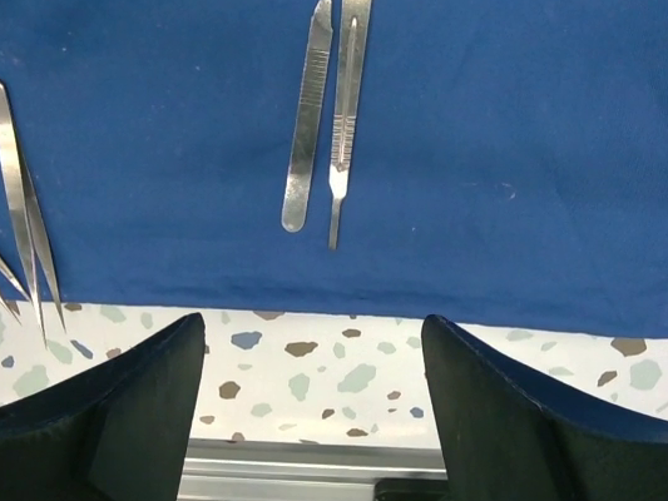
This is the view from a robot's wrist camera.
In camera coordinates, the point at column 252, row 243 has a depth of 244 millimetres.
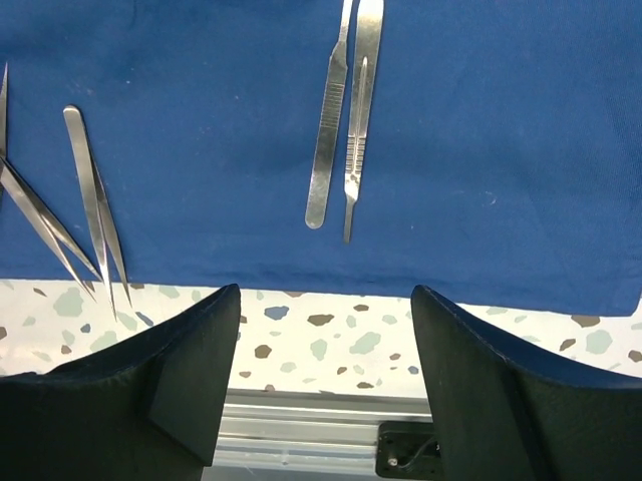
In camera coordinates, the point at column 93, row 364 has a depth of 75 millimetres.
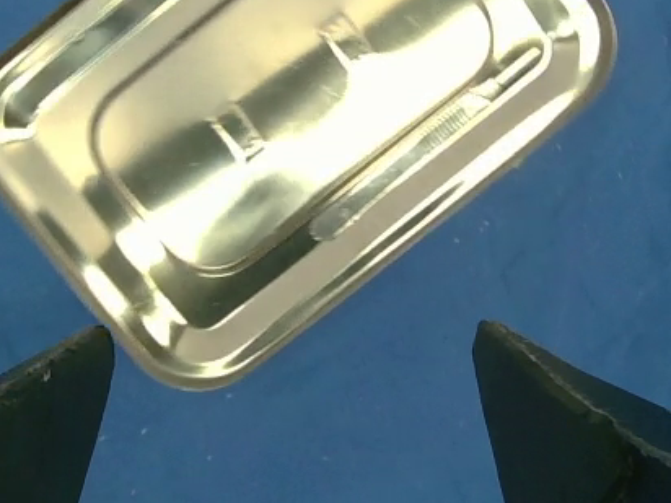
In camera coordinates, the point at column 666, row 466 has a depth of 69 millimetres.
